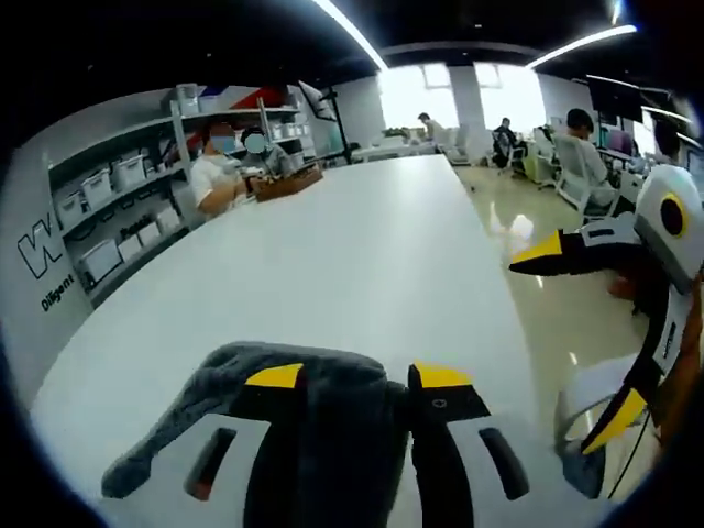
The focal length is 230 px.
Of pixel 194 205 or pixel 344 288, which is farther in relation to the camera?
pixel 194 205

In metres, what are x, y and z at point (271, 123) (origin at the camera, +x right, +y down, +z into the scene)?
(-1.441, -2.366, 3.236)

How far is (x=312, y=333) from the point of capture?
0.238 meters

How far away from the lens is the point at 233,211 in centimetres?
103.6

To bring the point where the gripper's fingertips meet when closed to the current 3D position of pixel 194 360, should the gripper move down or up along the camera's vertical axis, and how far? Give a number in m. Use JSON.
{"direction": "down", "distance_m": 0.070}

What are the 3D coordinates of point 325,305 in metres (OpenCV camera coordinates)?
(-0.038, 0.050, 0.277)

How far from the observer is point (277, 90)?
12.311 ft

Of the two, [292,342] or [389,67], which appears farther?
[389,67]

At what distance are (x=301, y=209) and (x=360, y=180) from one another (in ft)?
1.122

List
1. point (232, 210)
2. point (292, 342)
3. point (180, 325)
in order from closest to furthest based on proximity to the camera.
1. point (292, 342)
2. point (180, 325)
3. point (232, 210)

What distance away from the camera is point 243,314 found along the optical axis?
0.291 m

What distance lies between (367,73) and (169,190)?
4.993 m

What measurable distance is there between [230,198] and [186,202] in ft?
1.674

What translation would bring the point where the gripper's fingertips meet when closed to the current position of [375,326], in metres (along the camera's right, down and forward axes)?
(0.022, 0.013, 0.107)

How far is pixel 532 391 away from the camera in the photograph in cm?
12.3

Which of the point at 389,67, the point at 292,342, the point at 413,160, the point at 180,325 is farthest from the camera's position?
the point at 389,67

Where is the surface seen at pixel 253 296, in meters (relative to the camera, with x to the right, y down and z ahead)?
(-0.155, 0.049, 0.325)

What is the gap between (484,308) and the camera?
215 mm

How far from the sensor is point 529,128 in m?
3.773

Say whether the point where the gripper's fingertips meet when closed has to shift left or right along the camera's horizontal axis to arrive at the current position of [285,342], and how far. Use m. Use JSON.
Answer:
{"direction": "left", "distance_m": 0.074}

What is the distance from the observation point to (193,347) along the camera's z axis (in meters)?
0.243

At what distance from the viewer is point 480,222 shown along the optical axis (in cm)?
38.7

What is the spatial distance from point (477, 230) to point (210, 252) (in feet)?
2.142

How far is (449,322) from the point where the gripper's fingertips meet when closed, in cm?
12.8

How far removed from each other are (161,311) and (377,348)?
0.433 meters

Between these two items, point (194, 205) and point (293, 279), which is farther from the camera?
point (194, 205)

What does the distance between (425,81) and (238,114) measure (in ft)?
13.927
